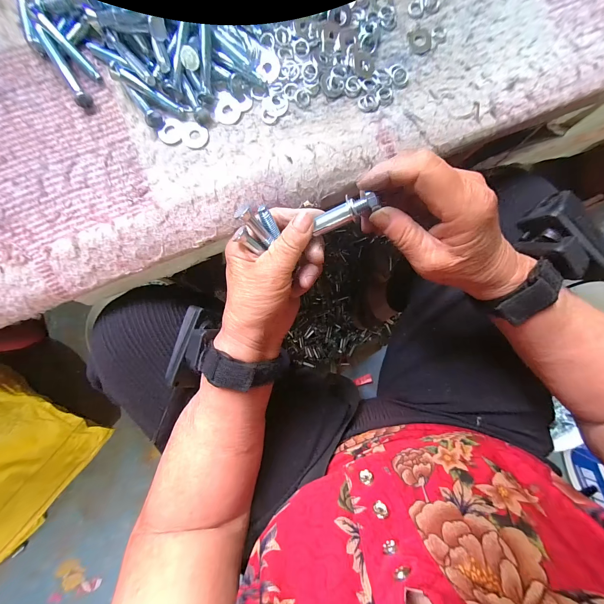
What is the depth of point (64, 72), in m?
0.203
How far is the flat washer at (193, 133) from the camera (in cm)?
21.9
